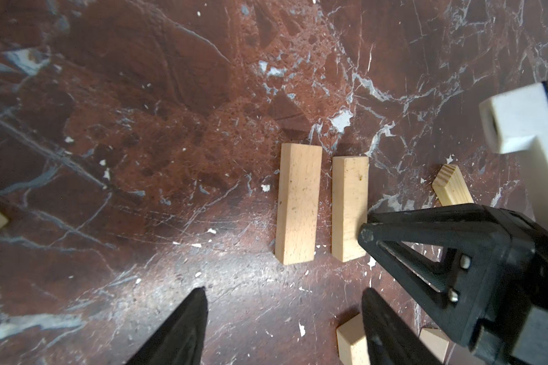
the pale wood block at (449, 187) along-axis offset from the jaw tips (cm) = 13.5
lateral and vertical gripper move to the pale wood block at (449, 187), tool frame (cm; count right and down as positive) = [+17.0, +2.5]
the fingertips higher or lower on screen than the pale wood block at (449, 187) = lower
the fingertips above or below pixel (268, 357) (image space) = above
